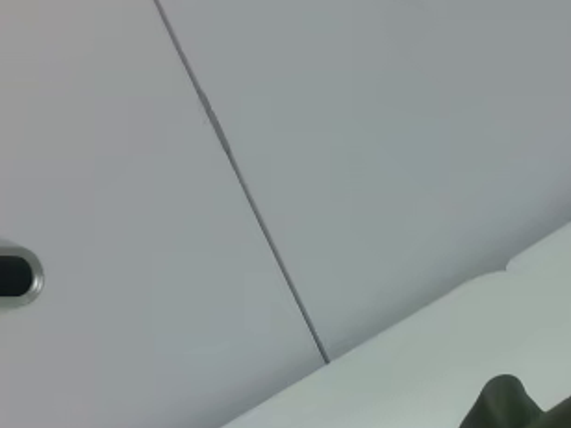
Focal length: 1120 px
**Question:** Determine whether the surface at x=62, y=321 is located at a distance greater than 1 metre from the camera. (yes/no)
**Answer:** no

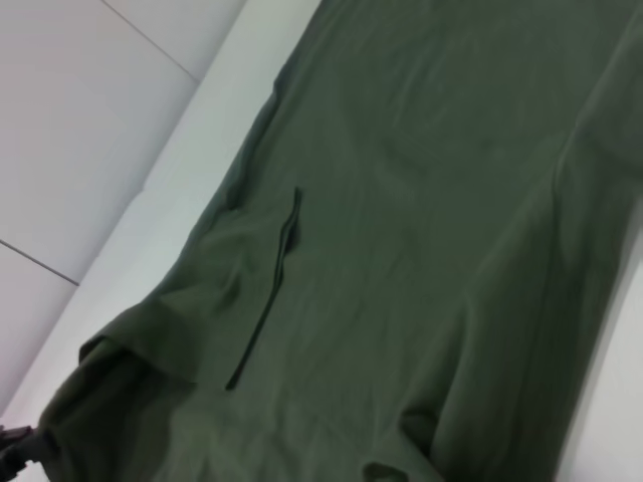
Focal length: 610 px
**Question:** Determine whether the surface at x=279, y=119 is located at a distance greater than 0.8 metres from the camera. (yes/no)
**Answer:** no

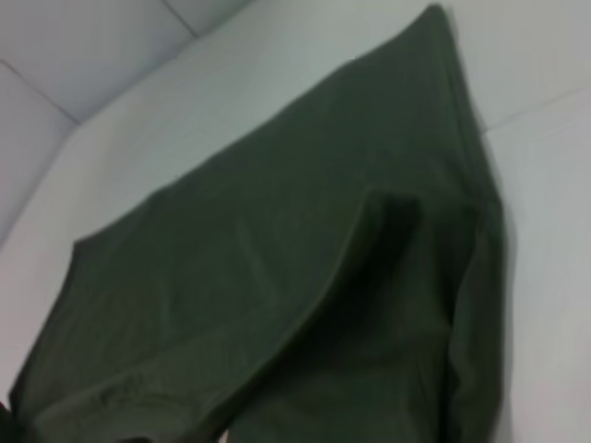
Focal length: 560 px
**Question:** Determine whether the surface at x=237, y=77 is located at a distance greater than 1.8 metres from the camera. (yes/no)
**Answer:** no

